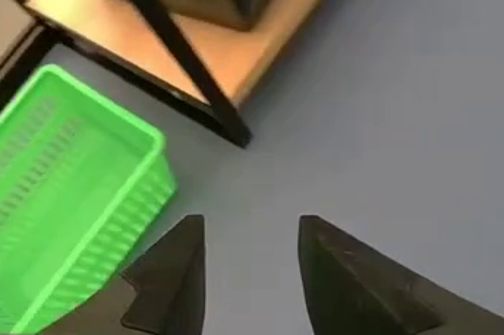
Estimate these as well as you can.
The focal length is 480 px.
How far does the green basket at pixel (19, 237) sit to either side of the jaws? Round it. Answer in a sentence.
Lining my fingers up with the green basket at pixel (19, 237) takes a sideways move of 14 cm left.
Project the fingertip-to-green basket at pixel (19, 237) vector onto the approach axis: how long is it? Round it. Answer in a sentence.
Along where the gripper points, the separation between its tips and the green basket at pixel (19, 237) is 19 cm.
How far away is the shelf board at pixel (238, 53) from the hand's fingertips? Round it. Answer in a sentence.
The shelf board at pixel (238, 53) sits 18 cm from the gripper's fingertips.
